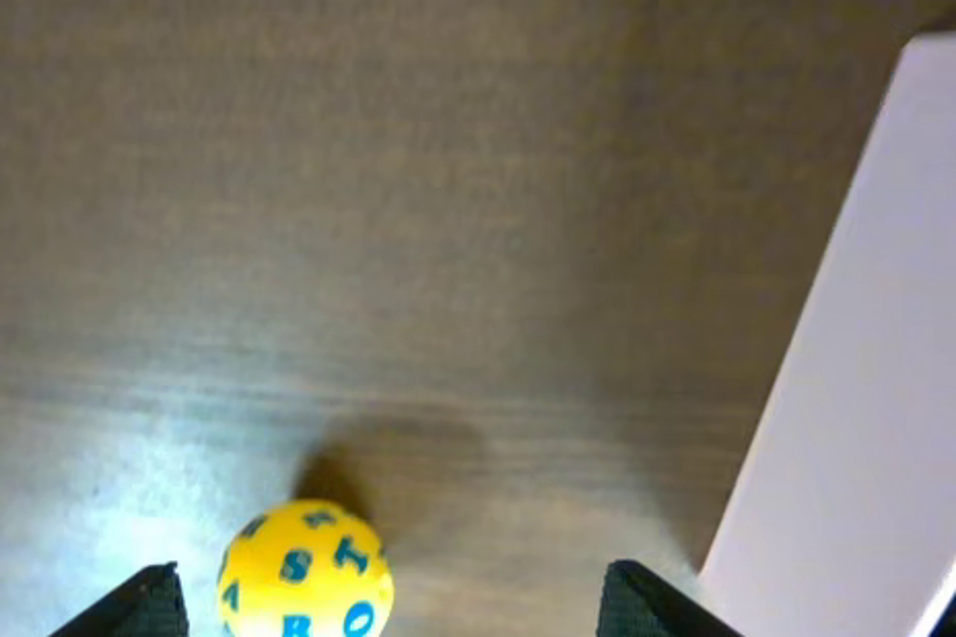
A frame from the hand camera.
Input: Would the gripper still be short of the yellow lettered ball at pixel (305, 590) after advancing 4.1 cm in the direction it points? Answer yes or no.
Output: Yes
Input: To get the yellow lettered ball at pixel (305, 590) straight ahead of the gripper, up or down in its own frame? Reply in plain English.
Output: Go down.
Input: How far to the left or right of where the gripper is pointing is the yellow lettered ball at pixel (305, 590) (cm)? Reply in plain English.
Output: It's 3.1 cm to the left.
